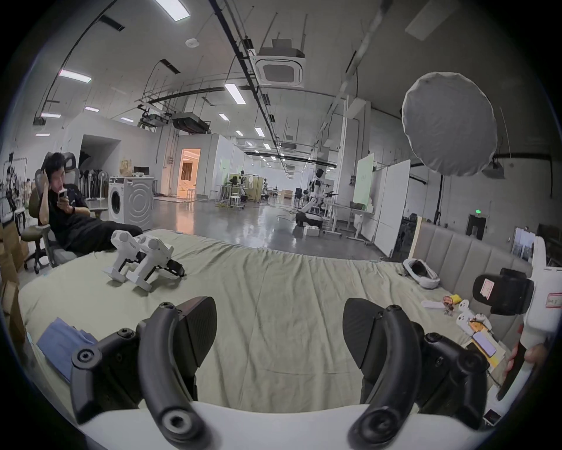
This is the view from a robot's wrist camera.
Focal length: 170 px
sensor-to-pixel <193, 115> distance (m):
4.80
far object pixel <301, 97> vs pixel <277, 129>:
pixel <277, 129>
range to pixel <292, 242> (m):
3.05
camera range to pixel <313, 243> (m):
3.11
pixel <392, 271> distance from lens (m):
0.89
